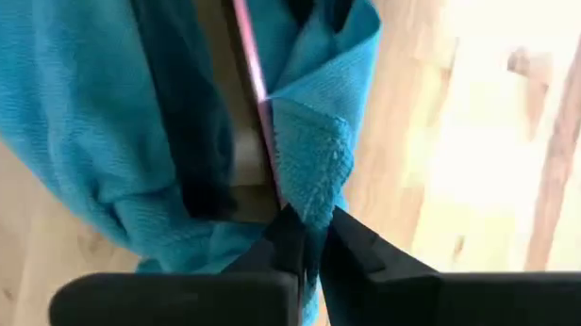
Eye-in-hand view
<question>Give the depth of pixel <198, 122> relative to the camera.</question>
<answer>0.167m</answer>
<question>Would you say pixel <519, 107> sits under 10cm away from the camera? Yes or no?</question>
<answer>No</answer>
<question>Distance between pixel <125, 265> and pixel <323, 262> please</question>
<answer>0.134m</answer>
